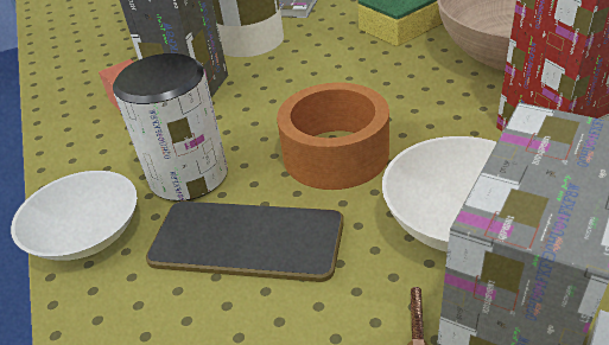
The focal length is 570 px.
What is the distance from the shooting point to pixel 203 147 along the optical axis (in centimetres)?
48.5

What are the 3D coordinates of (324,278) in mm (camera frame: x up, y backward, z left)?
(-79, -421, -15)

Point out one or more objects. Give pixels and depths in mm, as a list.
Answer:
- sponge [401,8]: 675 mm
- bowl [75,215]: 506 mm
- box [530,273]: 221 mm

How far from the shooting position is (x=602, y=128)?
0.876 feet

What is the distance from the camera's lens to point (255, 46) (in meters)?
0.700

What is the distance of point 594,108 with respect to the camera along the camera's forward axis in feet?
1.552

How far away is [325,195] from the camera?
50.0 cm

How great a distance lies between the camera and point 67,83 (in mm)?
699

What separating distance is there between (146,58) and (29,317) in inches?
45.69

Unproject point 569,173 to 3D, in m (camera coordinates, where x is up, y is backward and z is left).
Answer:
(-0.001, -0.246, -0.115)

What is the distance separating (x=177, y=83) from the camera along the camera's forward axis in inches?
17.82

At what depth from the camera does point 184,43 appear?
22.76 inches
